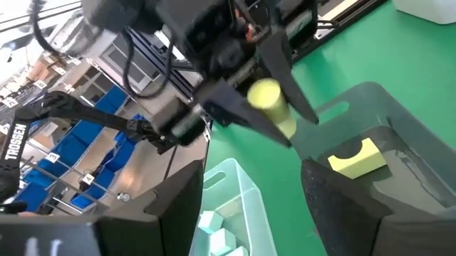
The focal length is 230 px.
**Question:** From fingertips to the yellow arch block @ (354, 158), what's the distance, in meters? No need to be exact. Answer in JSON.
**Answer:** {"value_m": 0.24}

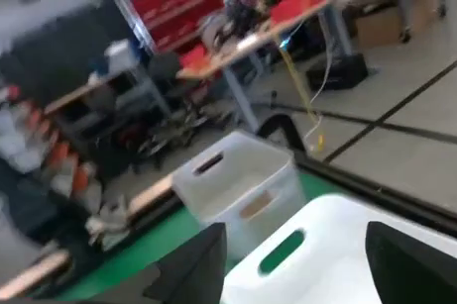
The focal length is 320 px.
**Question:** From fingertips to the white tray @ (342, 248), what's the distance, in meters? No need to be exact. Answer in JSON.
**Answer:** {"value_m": 0.22}

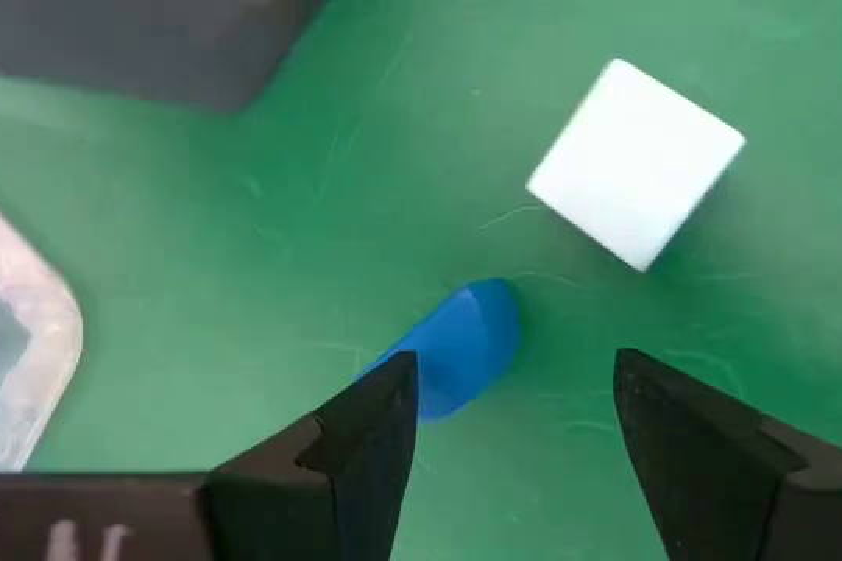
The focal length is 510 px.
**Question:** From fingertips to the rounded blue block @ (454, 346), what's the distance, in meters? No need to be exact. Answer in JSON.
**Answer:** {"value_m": 0.02}

